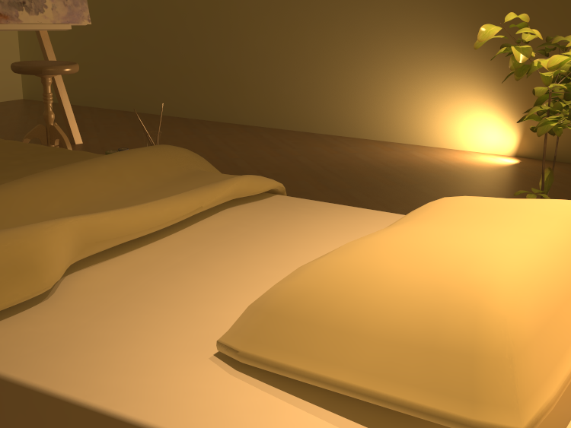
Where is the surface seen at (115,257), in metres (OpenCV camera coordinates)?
(-0.35, 0.09, 1.42)

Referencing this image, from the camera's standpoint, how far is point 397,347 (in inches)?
34.4

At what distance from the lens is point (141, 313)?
3.84 feet

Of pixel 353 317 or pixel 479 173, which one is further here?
pixel 479 173

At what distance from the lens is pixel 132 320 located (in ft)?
3.76

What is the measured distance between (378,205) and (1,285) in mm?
2238

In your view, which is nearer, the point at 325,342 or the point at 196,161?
the point at 325,342

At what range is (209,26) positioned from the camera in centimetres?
508

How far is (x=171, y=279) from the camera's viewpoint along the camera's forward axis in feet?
4.31

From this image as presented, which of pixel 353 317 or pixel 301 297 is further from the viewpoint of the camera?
pixel 301 297

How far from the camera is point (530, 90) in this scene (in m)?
4.16

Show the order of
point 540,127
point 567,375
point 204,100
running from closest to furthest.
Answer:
point 567,375 → point 540,127 → point 204,100

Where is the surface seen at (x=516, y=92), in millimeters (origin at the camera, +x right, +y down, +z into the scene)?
(1464, -771, 4202)

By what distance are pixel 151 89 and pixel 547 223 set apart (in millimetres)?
4732

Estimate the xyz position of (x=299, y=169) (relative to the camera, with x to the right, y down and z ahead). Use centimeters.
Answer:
(8, -25, 381)

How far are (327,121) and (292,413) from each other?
160 inches

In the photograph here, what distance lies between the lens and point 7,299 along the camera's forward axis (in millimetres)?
1126

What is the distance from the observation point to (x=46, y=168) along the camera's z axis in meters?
1.97

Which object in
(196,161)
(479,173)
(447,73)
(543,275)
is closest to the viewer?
(543,275)

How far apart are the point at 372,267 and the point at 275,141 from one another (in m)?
3.65

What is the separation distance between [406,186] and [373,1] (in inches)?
63.0

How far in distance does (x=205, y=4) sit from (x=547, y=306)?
15.0ft

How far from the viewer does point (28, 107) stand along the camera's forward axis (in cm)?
569
